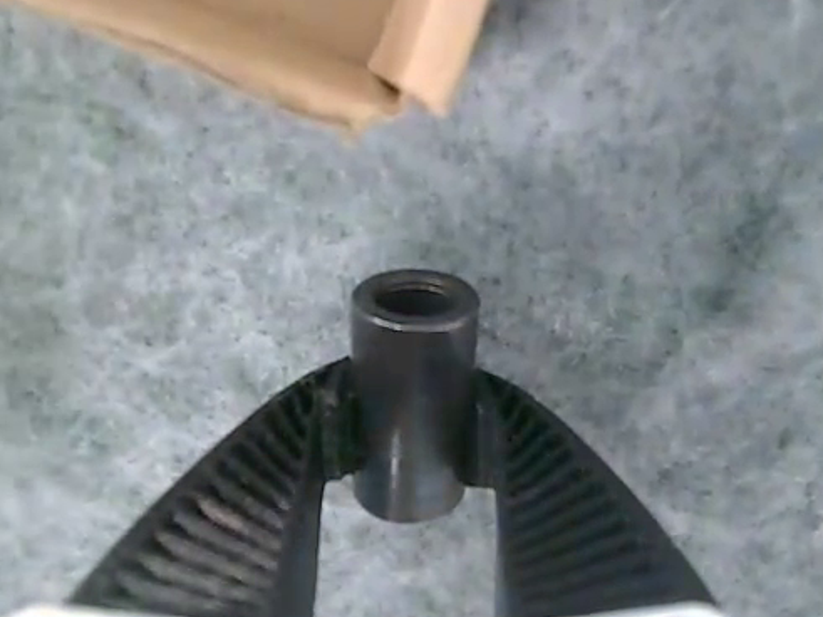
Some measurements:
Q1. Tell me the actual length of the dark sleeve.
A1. That's around 3.8 centimetres.

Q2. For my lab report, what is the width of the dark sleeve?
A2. It's about 1.7 centimetres across.

